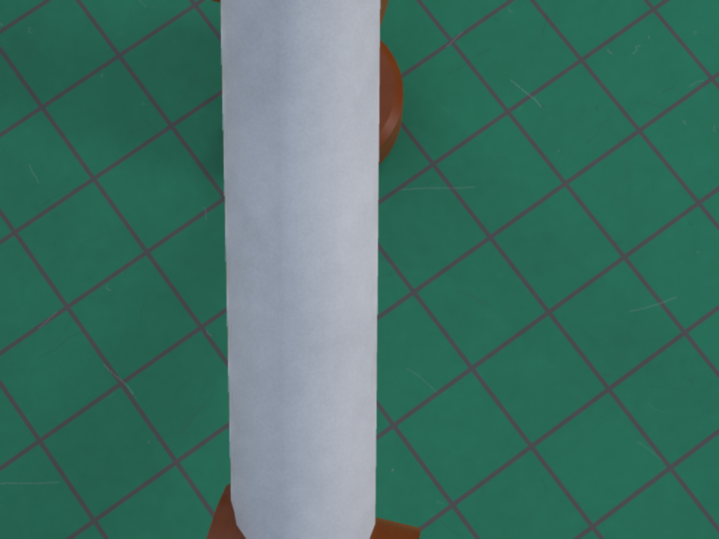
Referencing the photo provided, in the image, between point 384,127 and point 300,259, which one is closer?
point 300,259

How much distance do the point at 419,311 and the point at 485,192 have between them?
69 mm

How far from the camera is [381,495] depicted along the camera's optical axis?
744mm

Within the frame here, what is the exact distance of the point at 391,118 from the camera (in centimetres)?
75.5

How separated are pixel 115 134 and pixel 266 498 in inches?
13.58

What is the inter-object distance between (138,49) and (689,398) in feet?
1.059

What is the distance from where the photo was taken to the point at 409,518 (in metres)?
0.742

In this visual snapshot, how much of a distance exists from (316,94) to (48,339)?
35.6 cm

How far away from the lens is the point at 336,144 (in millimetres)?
454

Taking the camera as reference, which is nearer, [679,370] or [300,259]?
[300,259]

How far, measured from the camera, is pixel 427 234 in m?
0.776

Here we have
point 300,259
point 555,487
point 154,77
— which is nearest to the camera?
point 300,259

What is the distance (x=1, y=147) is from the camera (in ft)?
2.587

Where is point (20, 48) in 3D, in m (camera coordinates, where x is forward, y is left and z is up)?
(0.801, 0.171, 0.112)

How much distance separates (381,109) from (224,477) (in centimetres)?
19.0

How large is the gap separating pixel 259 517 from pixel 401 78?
0.325 m

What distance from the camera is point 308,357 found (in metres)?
0.471

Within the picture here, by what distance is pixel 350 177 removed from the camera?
0.459m

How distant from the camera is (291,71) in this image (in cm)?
44.4

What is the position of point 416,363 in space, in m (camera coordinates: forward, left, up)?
(0.760, -0.027, -0.045)

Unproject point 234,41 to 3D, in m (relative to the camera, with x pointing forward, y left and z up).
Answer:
(0.451, 0.036, 0.065)

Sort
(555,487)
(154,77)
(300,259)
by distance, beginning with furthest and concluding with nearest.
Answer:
(154,77) > (555,487) > (300,259)
